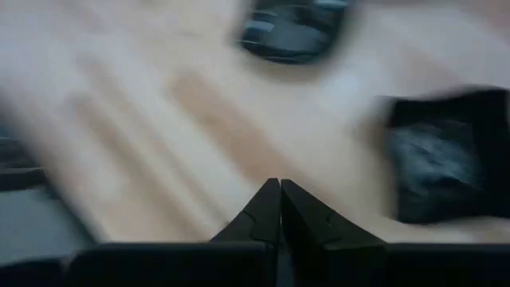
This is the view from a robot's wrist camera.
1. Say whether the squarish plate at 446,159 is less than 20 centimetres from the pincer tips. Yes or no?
Yes.
